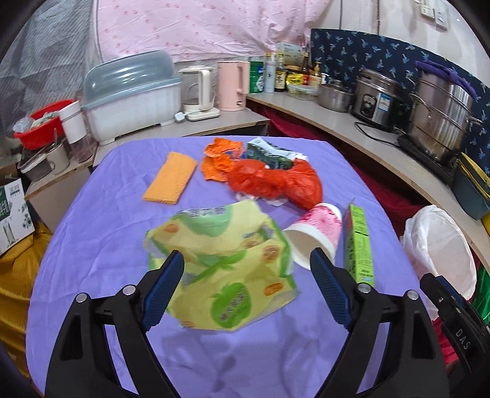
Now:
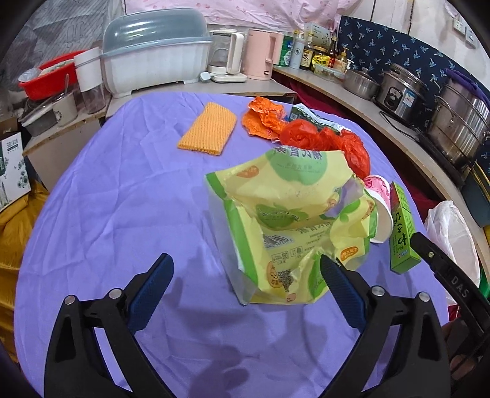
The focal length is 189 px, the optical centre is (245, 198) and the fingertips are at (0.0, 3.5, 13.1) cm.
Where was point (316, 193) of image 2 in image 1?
[224, 241]
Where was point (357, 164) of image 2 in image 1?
[302, 196]
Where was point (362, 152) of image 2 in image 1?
[307, 182]
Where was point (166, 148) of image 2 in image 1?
[134, 201]
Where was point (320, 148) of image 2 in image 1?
[262, 187]
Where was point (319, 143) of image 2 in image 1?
[261, 181]
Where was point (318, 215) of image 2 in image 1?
[234, 258]
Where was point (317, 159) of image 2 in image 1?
[220, 214]
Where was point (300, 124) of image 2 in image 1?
[241, 167]
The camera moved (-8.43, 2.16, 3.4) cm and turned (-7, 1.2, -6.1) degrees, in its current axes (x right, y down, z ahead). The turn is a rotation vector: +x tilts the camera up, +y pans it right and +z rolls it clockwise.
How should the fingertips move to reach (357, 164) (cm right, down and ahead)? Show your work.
Match in image 1: (302, 196)
Lens distortion: too large to triangulate
Depth by eye ≈ 24.1 cm
Right of the camera ≈ 16.6 cm
Down from the camera ≈ -5.0 cm
Offset = (right, down, depth) - fingertips = (16.6, -5.0, 24.1) - (0.0, 3.5, 13.1) = (16.6, -8.5, 11.0) cm
Between the fingers? no
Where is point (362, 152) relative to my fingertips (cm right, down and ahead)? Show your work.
Match in image 1: (307, 182)
Lens distortion: too large to triangulate
Depth by eye ≈ 24.0 cm
Right of the camera ≈ 17.6 cm
Down from the camera ≈ -7.0 cm
Offset = (right, down, depth) - fingertips = (17.6, -7.0, 24.0) - (0.0, 3.5, 13.1) = (17.6, -10.5, 10.9) cm
Between the fingers? no
